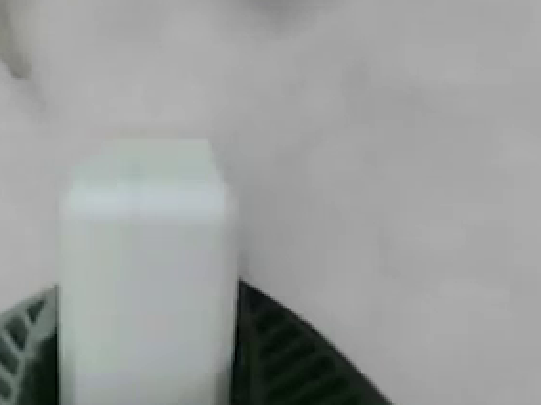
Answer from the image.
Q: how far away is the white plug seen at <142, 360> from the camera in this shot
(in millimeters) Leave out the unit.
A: 105
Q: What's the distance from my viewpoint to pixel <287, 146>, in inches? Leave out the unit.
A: 5.3
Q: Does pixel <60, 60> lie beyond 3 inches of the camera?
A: Yes.
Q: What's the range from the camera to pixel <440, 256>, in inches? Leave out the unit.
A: 5.6
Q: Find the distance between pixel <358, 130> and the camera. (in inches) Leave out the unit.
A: 5.3
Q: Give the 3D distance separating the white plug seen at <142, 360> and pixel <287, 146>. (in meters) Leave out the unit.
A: 0.045
